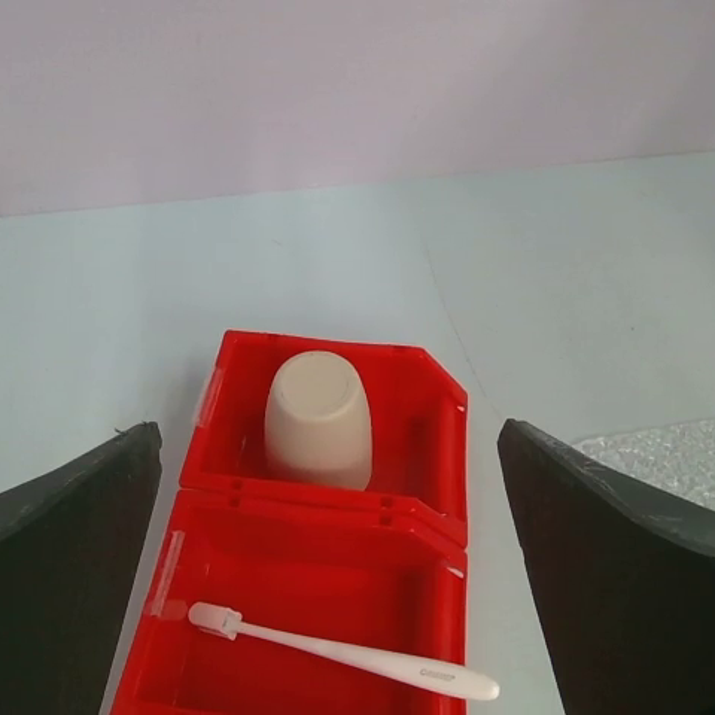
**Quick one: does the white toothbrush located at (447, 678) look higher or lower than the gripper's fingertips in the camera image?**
lower

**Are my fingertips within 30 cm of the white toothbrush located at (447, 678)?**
yes

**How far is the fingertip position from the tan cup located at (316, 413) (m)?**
0.213 m

